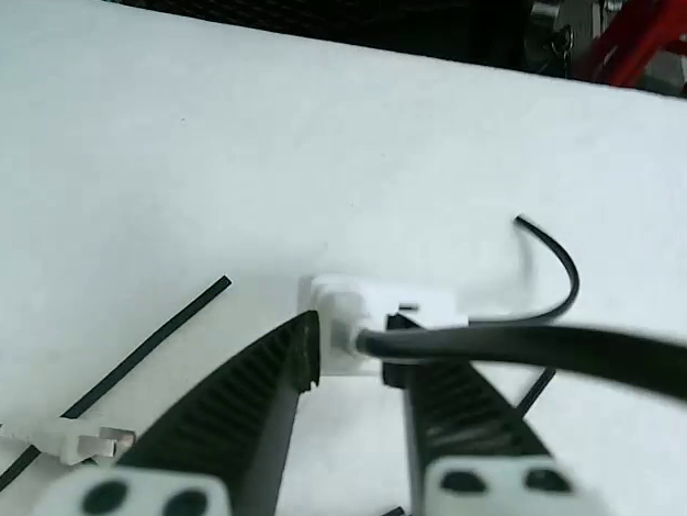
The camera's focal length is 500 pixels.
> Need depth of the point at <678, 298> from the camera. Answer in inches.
9.2 inches
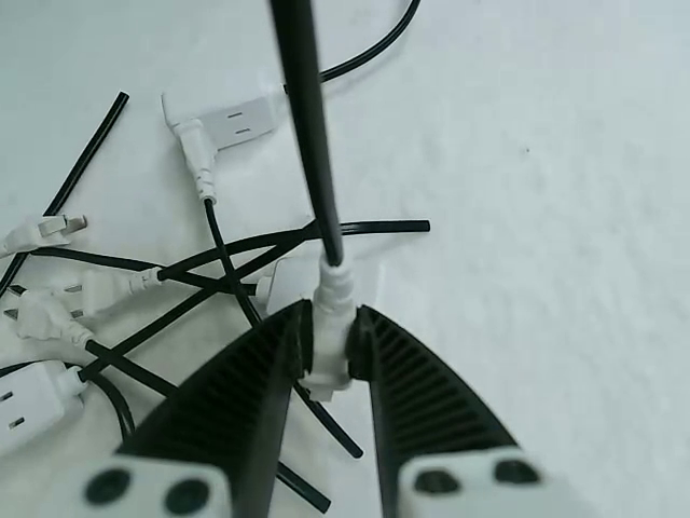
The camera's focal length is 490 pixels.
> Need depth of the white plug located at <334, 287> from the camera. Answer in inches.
4.9 inches
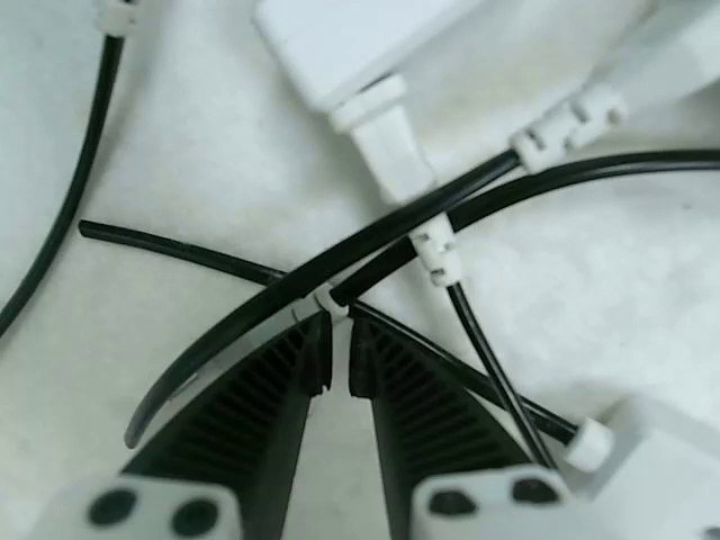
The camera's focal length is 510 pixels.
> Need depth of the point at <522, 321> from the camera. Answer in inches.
4.7 inches
